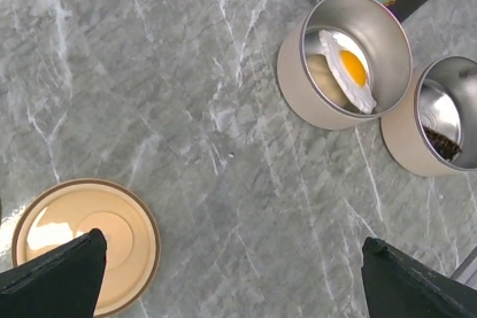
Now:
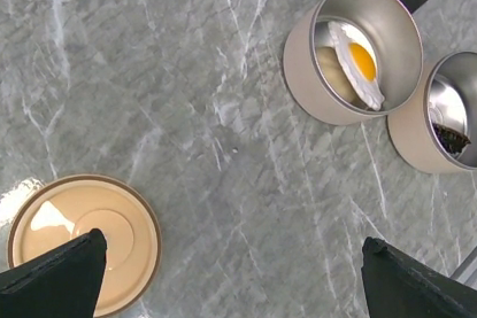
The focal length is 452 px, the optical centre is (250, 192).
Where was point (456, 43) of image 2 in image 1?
[448, 49]
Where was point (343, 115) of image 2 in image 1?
[335, 119]
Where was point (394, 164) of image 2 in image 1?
[389, 168]
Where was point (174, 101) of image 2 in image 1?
[171, 109]
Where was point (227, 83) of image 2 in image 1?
[222, 91]
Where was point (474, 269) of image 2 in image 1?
[472, 271]
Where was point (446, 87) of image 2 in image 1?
[440, 94]
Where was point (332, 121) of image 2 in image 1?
[326, 125]
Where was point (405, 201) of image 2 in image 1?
[400, 204]
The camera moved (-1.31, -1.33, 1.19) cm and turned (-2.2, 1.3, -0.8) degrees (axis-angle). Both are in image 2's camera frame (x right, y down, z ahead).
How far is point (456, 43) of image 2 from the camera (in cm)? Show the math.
In image 1: (448, 49)
Lens distortion: small
With the camera's turn undone = (448, 49) rotated by (2.2, -1.3, 0.8) degrees = (440, 34)
Disparity in x = 440 - 456 = -16 px
Pixels from centre = 440 - 250 = 190 px
Depth = (focal length * move right - pixels from centre * move ahead) / disparity = (452 * (-1.31) - 190 * 1.19) / (-16) = (-592.12 - 226.1) / (-16) = -818.22 / (-16) = 51.1 cm
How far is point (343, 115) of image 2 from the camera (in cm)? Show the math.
In image 1: (335, 119)
Lens distortion: small
With the camera's turn undone = (335, 119) rotated by (2.2, -1.3, 0.8) degrees = (326, 103)
Disparity in x = 326 - 343 = -17 px
Pixels from centre = 326 - 250 = 76 px
Depth = (focal length * move right - pixels from centre * move ahead) / disparity = (452 * (-1.31) - 76 * 1.19) / (-17) = (-592.12 - 90.44) / (-17) = -682.56 / (-17) = 40.2 cm
